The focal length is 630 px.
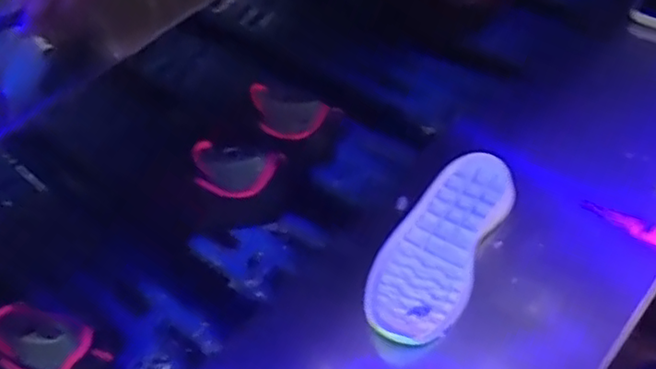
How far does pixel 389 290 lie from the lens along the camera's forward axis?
1.760 feet

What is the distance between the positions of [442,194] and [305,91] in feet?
1.042

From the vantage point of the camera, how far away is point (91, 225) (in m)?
0.713

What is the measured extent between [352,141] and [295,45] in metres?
0.215

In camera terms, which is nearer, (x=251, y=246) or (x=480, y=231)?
(x=480, y=231)

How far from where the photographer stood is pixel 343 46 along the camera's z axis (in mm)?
880

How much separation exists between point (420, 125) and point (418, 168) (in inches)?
2.65

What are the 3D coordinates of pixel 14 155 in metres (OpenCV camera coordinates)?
(-0.381, -0.035, 0.768)

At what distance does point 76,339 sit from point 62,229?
0.747ft

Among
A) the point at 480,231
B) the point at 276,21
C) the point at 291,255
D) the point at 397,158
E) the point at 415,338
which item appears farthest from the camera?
the point at 276,21

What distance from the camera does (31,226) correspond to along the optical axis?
0.709 meters

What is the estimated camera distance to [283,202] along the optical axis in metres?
0.698

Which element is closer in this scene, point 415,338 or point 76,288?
point 415,338

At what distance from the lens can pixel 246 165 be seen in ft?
2.013

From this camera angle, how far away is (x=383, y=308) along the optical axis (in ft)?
1.703

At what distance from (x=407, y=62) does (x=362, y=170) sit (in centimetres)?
20.2

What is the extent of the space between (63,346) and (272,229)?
9.05 inches

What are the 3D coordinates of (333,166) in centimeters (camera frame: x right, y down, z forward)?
(0.6, -2.0, 70.2)

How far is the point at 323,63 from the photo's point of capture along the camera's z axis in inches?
33.58

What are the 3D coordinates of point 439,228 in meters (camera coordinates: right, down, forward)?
(0.100, 0.039, 0.570)

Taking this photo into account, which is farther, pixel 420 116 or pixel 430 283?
pixel 420 116

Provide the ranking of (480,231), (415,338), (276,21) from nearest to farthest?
(415,338) → (480,231) → (276,21)

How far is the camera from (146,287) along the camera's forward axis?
62.7 centimetres
